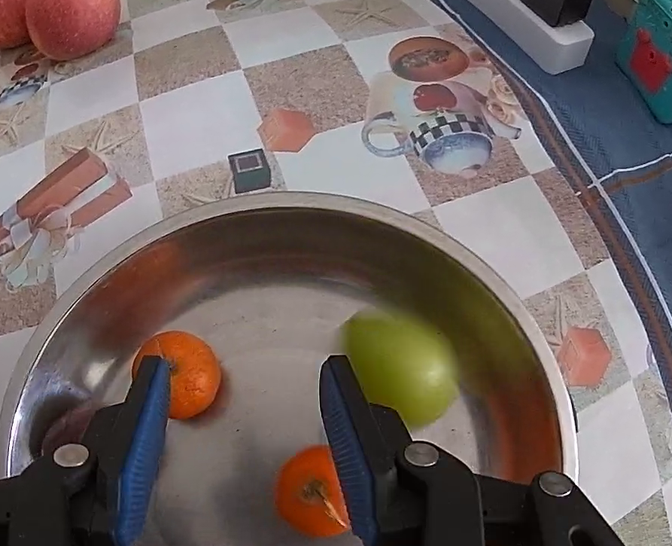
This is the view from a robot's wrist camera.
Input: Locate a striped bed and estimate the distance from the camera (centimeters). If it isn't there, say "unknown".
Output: unknown
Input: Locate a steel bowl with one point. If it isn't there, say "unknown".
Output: (289, 205)
